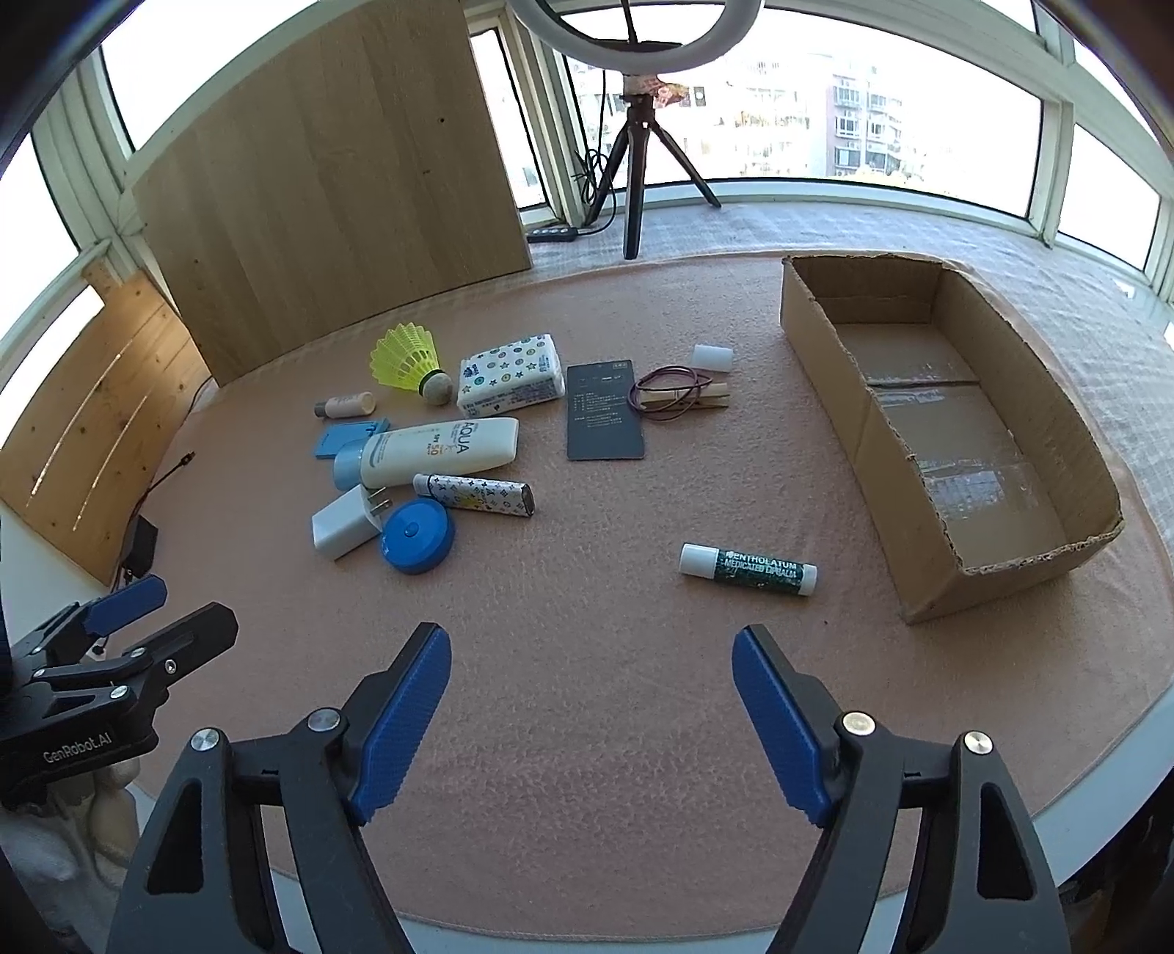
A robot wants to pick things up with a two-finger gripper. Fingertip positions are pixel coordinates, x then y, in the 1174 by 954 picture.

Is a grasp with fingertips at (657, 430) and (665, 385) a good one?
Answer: Yes

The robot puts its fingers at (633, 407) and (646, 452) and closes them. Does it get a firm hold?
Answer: No

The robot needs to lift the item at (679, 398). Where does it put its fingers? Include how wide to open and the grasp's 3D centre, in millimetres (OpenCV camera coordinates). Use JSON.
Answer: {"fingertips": [[649, 382], [715, 427]], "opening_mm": 64, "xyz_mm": [61, -71, 292]}

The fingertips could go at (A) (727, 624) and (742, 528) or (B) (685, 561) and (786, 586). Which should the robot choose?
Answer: A

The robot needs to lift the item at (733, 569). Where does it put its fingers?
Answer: [[740, 608], [751, 546]]

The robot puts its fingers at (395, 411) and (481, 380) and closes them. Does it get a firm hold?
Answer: No

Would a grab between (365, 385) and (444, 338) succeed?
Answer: Yes

